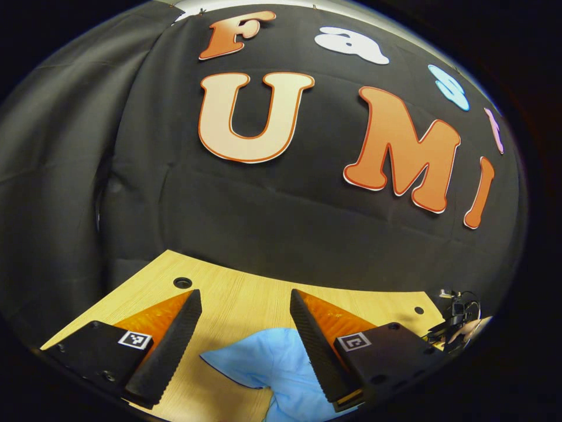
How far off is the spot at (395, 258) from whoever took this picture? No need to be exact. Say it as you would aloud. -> Five hundred forty-six millimetres.
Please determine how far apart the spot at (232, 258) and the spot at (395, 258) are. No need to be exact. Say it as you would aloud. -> Five hundred sixty-six millimetres.
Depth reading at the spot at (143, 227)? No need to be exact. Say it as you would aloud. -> Five hundred fifteen millimetres.
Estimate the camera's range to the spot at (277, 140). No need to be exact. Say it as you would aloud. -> Four hundred fifty-seven millimetres.
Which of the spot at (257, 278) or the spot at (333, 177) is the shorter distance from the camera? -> The spot at (333, 177).
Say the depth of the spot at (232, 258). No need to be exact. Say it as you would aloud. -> Five hundred eighty-four millimetres.
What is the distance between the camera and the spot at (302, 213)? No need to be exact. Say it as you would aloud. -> Five hundred sixteen millimetres.
